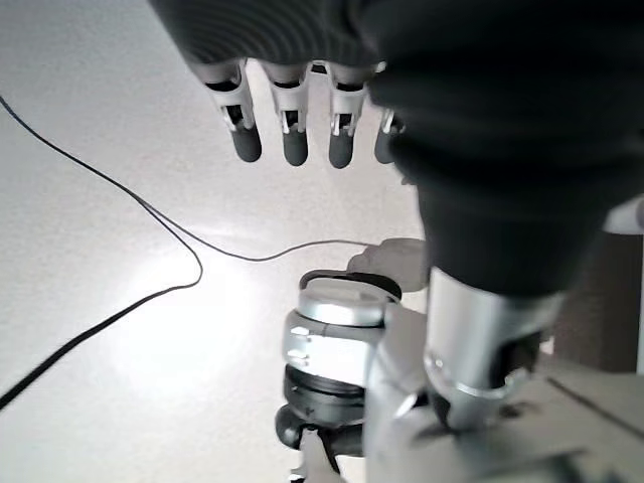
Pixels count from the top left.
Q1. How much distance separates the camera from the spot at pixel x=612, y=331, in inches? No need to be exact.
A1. Somewhere near 24in.

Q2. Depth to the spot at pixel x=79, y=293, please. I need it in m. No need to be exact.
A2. Roughly 0.64m.

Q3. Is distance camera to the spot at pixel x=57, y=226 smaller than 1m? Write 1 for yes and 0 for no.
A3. 1

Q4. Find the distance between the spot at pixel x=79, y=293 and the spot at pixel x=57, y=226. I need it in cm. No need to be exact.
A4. Roughly 15cm in a straight line.

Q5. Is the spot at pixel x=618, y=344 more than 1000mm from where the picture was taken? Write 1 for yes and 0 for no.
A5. 0

